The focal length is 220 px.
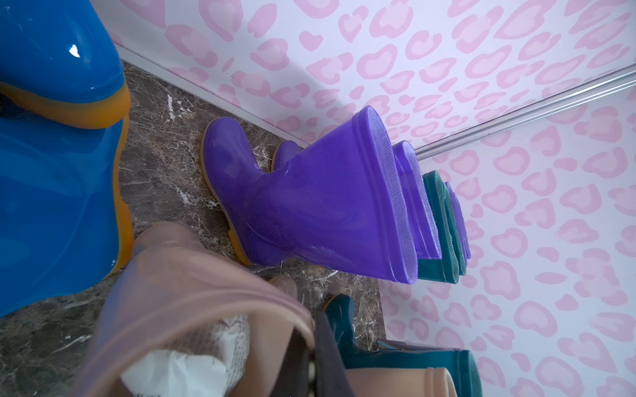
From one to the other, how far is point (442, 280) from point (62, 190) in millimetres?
453

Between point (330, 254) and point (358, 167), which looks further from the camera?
point (330, 254)

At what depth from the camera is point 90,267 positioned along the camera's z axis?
0.630 ft

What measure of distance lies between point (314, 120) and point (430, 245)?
378 mm

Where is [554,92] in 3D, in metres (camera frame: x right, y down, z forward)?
(0.590, -0.239, 0.536)

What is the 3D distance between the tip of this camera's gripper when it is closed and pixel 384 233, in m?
0.135

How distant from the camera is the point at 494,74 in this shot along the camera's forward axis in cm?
46.6

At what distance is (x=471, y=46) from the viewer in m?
0.399

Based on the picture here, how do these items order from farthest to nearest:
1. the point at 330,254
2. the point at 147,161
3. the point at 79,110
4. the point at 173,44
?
the point at 173,44, the point at 147,161, the point at 330,254, the point at 79,110

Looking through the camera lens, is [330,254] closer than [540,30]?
Yes

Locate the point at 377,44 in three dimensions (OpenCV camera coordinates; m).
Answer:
(0.113, -0.244, 0.376)

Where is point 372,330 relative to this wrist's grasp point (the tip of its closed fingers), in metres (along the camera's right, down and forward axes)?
(0.175, 0.302, 0.534)

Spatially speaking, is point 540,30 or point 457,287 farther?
point 457,287

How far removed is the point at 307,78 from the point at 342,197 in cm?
28.8

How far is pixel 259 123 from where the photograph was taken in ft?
1.636

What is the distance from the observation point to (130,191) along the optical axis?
0.284 m

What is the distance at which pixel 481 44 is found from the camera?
398 mm

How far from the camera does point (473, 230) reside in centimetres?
63.6

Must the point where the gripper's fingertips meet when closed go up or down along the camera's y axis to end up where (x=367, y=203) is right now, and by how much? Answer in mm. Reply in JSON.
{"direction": "up", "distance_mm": 45}

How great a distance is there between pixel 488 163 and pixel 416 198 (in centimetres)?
50.3

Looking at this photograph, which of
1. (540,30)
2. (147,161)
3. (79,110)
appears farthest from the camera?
(540,30)

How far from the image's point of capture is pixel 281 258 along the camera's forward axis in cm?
34.2

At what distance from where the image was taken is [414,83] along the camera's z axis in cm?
46.5

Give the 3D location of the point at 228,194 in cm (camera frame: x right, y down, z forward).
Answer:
(-12.6, -0.5, 34.1)

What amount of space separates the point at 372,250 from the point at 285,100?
1.220 ft

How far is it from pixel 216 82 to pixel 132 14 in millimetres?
137

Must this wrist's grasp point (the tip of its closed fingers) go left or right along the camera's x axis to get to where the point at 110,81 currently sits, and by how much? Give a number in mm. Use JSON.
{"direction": "left", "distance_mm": 159}
